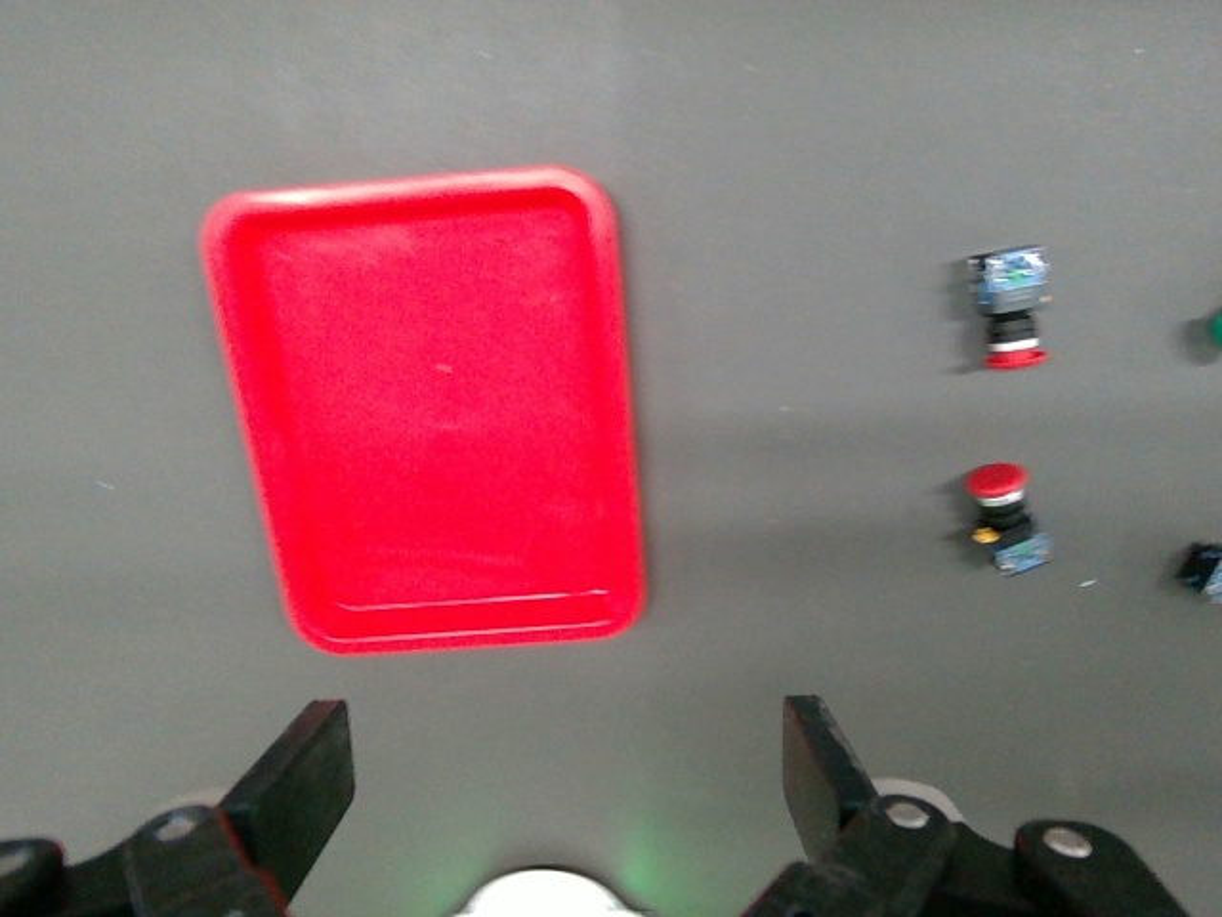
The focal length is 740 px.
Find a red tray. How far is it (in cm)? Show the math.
Position in the image: (422, 329)
Edge pixels: (405, 180), (441, 646)
Size in pixels = √((441 - 405)² + (646 - 180)²) = 467 px
True size ≈ 33.3 cm
Distance from the camera = focal length · true size / size in pixels = 740 · 33.3 / 467 = 52.8 cm
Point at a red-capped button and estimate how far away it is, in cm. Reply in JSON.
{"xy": [999, 478], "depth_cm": 52.6}
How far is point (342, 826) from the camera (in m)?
0.649
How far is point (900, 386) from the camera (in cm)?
52.6
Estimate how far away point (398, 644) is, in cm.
56.6
